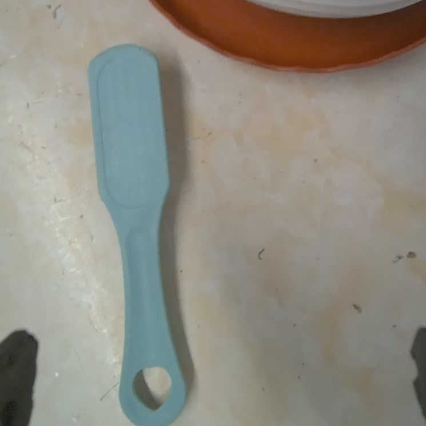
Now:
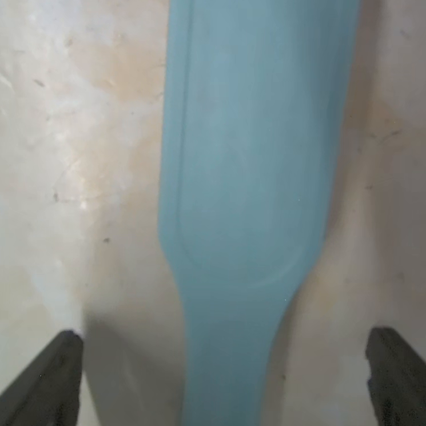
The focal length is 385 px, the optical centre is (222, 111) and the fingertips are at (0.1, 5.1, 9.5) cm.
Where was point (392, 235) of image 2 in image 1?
[219, 182]
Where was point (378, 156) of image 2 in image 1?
[203, 146]
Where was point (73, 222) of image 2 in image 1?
[64, 210]
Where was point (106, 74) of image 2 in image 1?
[73, 137]
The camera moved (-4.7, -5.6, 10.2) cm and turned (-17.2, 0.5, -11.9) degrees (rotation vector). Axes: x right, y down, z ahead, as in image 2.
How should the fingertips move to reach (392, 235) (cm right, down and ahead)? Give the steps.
In image 1: (219, 182)
Lens distortion: small
Without the rotation = (219, 182) rotated by (17.2, -0.5, 11.9) degrees = (213, 64)
Shift in x = 213 − 392 = -179 px
Pixels from centre = 213 − 222 = -9 px
Depth = (focal length × move right − pixels from centre × move ahead) ÷ shift = (385 × (-4.7) − (-9) × 10.2) ÷ (-179) = (-1809.5 − (-91.8)) ÷ (-179) = -1717.7 ÷ (-179) = 9.6 cm
Right of the camera ≈ 4.2 cm
Down from the camera ≈ 2.9 cm
From the fingertips = (right, down, depth) − fingertips = (4.2, 2.9, 9.6) − (0.1, 5.1, 9.5) = (4.1, -2.2, 0.1) cm
Is that point where the fingertips would close? no
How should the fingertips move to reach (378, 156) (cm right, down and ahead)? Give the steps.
In image 1: (203, 146)
Lens distortion: small
Without the rotation = (203, 146) rotated by (17.2, -0.5, 11.9) degrees = (204, 25)
Shift in x = 204 − 378 = -174 px
Pixels from centre = 204 − 222 = -18 px
Depth = (focal length × move right − pixels from centre × move ahead) ÷ shift = (385 × (-4.7) − (-18) × 10.2) ÷ (-174) = (-1809.5 − (-183.6)) ÷ (-174) = -1625.9 ÷ (-174) = 9.3 cm
Right of the camera = (x − centre x) × depth ÷ focal length = (378 − 222) × 9.3 ÷ 385 = 3.8 cm
Down from the camera = (y − centre y) × depth ÷ focal length = (156 − 111) × 9.3 ÷ 385 = 1.1 cm
From the fingertips = (right, down, depth) − fingertips = (3.8, 1.1, 9.3) − (0.1, 5.1, 9.5) = (3.7, -4.0, -0.2) cm
Is that point where the fingertips would close? no
